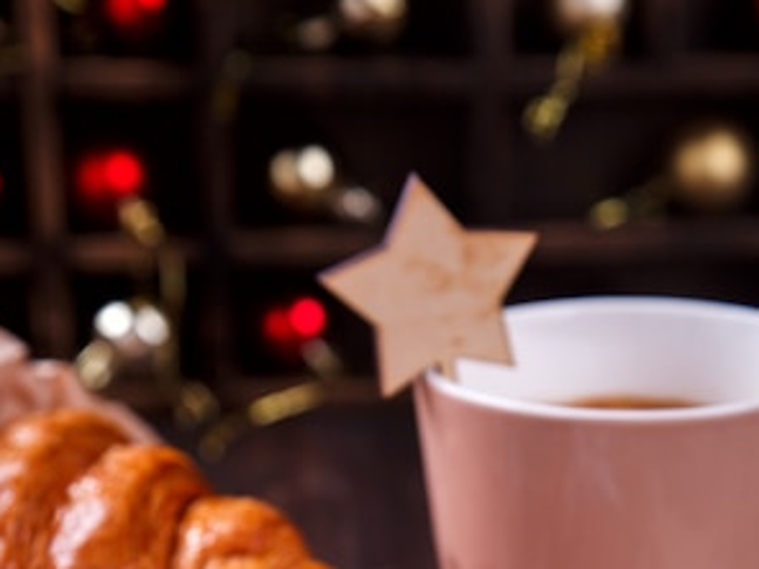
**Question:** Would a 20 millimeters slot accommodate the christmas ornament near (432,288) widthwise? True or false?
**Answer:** false

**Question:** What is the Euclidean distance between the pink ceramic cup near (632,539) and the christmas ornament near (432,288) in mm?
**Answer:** 65 millimeters

